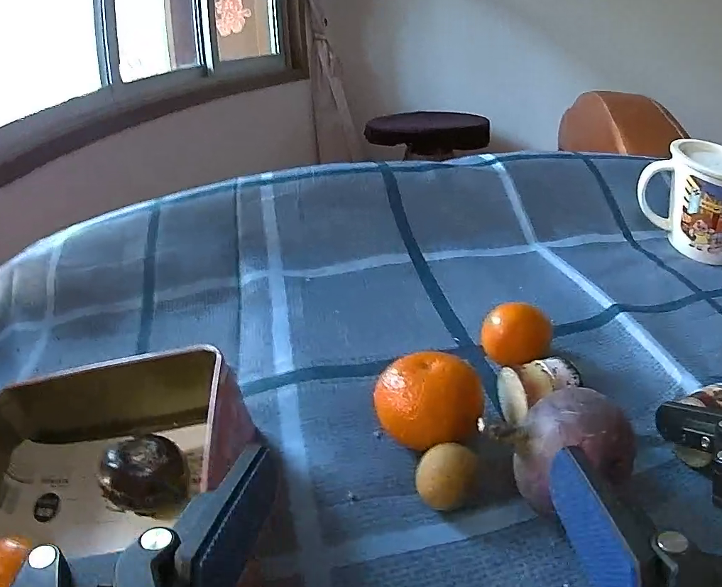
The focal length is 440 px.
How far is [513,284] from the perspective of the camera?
0.969 ft

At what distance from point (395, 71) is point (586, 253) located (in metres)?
2.38

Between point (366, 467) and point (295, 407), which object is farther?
point (295, 407)

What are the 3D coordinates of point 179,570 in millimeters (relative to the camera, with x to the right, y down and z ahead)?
(-37, 52, 67)

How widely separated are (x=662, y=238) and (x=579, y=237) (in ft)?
0.34

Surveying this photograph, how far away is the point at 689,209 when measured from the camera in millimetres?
301

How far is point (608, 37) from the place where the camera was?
1.78 meters

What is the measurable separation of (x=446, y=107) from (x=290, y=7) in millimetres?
1067

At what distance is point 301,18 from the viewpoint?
79.44 inches

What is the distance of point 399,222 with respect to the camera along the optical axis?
349 millimetres

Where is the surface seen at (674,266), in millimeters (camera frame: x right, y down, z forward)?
(268, -30, 308)

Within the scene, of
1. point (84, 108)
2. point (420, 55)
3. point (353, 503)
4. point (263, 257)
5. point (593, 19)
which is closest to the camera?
point (353, 503)

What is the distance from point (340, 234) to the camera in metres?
0.34

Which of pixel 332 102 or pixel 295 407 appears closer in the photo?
pixel 295 407

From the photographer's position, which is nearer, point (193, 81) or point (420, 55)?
point (193, 81)

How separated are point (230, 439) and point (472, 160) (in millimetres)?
339

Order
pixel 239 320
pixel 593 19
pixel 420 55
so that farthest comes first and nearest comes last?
pixel 420 55 > pixel 593 19 > pixel 239 320

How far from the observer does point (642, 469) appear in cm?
15.3

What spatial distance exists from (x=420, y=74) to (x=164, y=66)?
1462 mm

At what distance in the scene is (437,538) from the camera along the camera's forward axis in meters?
0.14

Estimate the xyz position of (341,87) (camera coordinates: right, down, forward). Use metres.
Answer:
(-0.133, -1.167, 2.286)

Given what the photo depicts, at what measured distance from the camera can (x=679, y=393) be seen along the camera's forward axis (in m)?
0.18

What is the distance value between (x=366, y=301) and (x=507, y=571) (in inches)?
7.52
